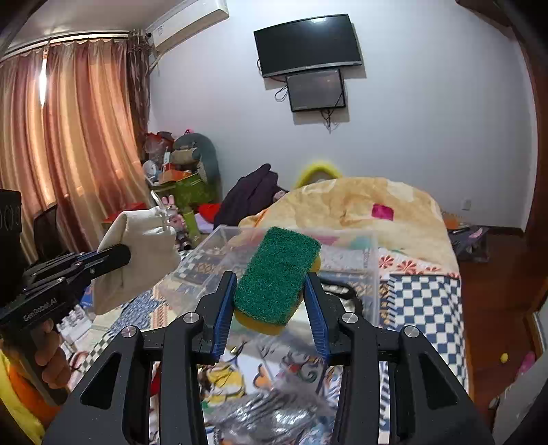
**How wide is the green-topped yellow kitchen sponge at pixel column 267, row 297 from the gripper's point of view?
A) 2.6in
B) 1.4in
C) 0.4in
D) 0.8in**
B) 1.4in

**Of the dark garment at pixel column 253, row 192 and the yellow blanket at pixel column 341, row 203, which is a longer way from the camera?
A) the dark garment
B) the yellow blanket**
A) the dark garment

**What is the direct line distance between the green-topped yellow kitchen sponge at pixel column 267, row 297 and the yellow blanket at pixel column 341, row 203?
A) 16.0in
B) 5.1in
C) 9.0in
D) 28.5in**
D) 28.5in

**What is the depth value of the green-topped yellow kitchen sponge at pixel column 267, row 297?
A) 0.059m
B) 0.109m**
B) 0.109m

